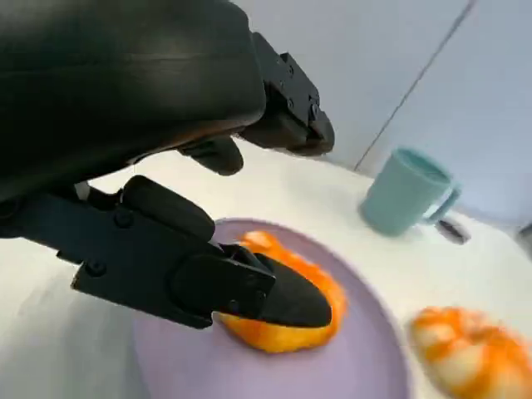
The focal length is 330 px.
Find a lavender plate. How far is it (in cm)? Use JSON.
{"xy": [187, 363], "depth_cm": 20.5}
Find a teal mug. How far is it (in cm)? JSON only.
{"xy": [411, 183], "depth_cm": 38.9}
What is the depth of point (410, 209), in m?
0.406
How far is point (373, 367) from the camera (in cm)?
24.9
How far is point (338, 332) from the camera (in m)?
0.266
